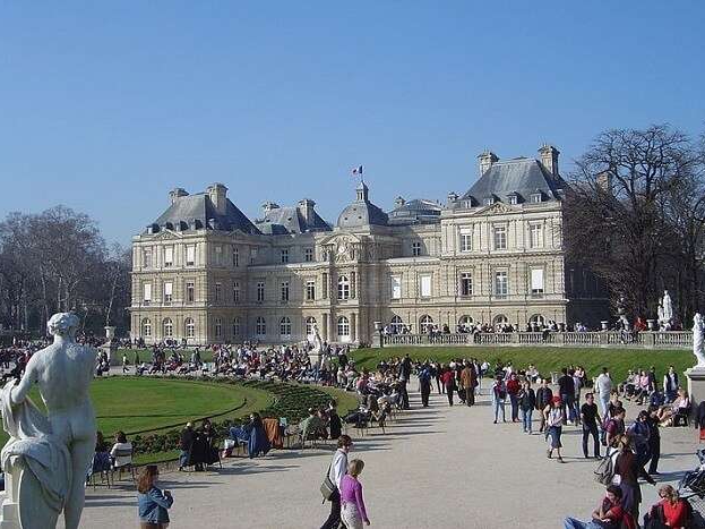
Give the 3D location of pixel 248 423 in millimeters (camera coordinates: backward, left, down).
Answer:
(-22207, 2419, 3682)

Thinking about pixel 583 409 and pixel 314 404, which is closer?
pixel 583 409

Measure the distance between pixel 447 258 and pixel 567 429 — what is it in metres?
45.5

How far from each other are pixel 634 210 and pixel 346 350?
726 inches

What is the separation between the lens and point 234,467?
1958 centimetres

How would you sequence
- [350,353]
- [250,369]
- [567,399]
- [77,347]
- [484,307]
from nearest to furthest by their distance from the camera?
[77,347] < [567,399] < [250,369] < [350,353] < [484,307]

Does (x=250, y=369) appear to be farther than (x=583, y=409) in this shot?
Yes

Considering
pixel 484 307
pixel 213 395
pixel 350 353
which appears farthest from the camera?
pixel 484 307

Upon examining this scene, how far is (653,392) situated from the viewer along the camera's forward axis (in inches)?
1124

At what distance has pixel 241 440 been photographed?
847 inches

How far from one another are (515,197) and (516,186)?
1404 mm

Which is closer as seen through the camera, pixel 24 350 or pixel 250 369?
pixel 250 369

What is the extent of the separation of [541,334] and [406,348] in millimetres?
8389

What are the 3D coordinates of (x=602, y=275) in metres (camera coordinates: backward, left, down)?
(-54.41, -14.25, 0.65)

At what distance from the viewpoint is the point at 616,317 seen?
65780 millimetres

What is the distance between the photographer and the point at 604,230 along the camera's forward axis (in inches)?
1889

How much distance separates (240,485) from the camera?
17191 mm

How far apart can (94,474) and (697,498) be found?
1078cm

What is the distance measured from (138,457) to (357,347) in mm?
41718

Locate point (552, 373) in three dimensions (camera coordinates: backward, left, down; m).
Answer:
(-40.08, -8.41, 4.56)

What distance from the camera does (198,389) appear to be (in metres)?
40.1

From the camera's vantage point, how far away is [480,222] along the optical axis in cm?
6817

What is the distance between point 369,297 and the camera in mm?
76748
